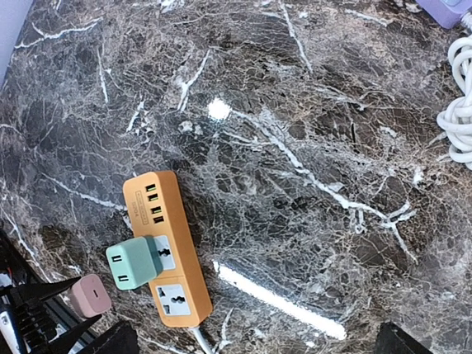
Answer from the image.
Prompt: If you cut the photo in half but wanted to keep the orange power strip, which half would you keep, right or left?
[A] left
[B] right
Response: A

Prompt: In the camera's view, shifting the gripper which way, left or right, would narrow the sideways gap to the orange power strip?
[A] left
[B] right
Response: A

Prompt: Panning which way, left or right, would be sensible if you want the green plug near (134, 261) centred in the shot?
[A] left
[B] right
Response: A

